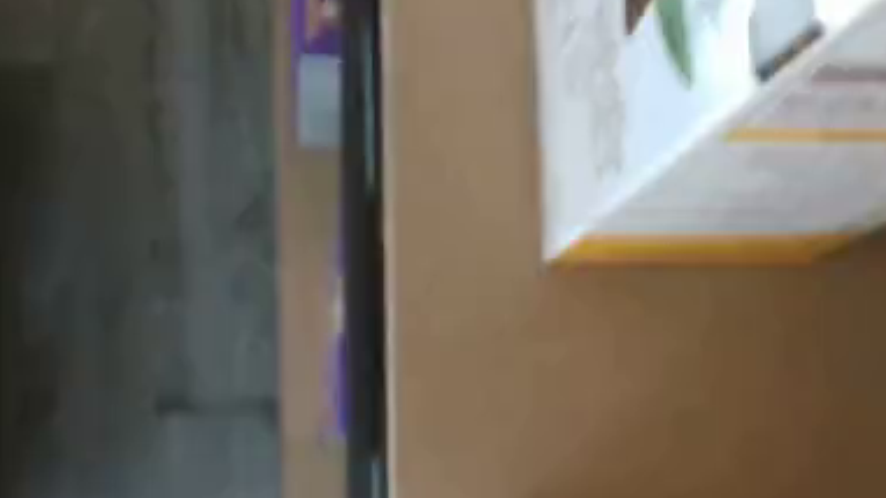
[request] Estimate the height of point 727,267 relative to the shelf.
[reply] 0.0 cm.
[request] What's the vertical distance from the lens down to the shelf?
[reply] 25.6 cm.
